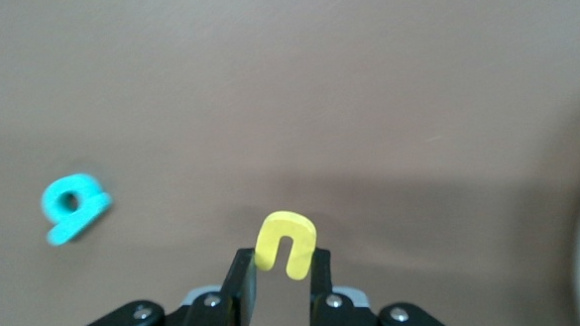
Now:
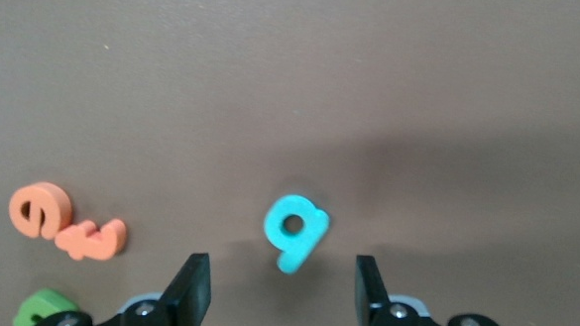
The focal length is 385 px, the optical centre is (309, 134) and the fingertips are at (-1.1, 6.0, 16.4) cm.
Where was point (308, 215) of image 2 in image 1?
[89, 195]
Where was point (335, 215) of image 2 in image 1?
[118, 200]
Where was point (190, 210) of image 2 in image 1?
out of view
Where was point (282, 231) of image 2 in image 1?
[58, 206]
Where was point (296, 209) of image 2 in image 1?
[79, 188]
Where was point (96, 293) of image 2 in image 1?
out of view
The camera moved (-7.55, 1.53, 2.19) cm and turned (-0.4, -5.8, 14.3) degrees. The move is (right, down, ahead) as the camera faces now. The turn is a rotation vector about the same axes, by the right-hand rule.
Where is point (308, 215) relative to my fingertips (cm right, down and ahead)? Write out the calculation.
Match in image 1: (89, 195)
Lens distortion: small
Without the rotation = (89, 195) rotated by (0.4, 5.8, -14.3) degrees = (158, 235)
Shift in x = 158 - 308 = -150 px
Pixels from centre = 158 - 309 = -151 px
Depth = (focal length * move right - pixels from centre * move ahead) / shift = (385 * (-7.55) - (-151) * 2.19) / (-150) = (-2906.75 - (-330.69)) / (-150) = -2576.06 / (-150) = 17.2 cm
Right of the camera = (x - centre x) * depth / focal length = (308 - 309) * 17.2 / 385 = 0.0 cm
Down from the camera = (y - centre y) * depth / focal length = (215 - 134) * 17.2 / 385 = 3.6 cm
From the fingertips = (right, down, depth) - fingertips = (0.0, 3.6, 17.2) - (-1.1, 6.0, 16.4) = (1.1, -2.4, 0.8) cm
Between the fingers? no
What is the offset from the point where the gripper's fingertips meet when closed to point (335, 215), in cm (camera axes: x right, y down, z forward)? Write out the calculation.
Match in image 1: (118, 200)
Lens distortion: small
Without the rotation = (118, 200) rotated by (0.4, 5.8, -14.3) degrees = (185, 233)
Shift in x = 185 - 335 = -150 px
Pixels from centre = 185 - 309 = -124 px
Depth = (focal length * move right - pixels from centre * move ahead) / shift = (385 * (-7.55) - (-124) * 2.19) / (-150) = (-2906.75 - (-271.56)) / (-150) = -2635.19 / (-150) = 17.6 cm
Right of the camera = (x - centre x) * depth / focal length = (335 - 309) * 17.6 / 385 = 1.2 cm
Down from the camera = (y - centre y) * depth / focal length = (215 - 134) * 17.6 / 385 = 3.7 cm
From the fingertips = (right, down, depth) - fingertips = (1.2, 3.7, 17.6) - (-1.1, 6.0, 16.4) = (2.3, -2.3, 1.2) cm
Between the fingers? no
